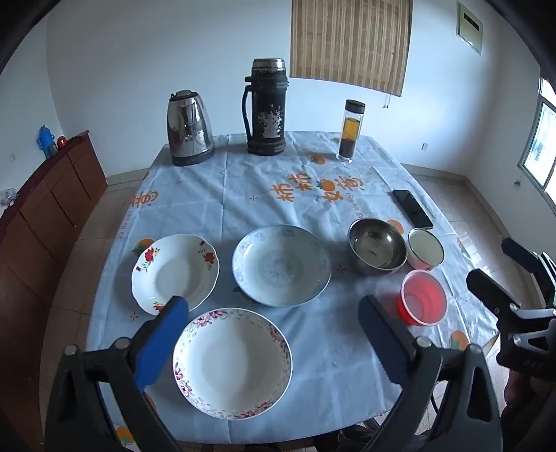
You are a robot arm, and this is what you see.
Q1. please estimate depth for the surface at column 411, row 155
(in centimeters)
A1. 212.6 cm from the camera.

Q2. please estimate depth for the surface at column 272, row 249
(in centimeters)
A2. 42.6 cm from the camera.

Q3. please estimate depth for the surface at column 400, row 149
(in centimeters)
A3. 206.8 cm from the camera.

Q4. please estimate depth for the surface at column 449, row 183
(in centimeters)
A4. 231.0 cm from the camera.

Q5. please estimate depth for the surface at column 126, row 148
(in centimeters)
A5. 176.1 cm from the camera.

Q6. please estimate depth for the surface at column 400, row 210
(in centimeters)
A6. 53.0 cm from the camera.

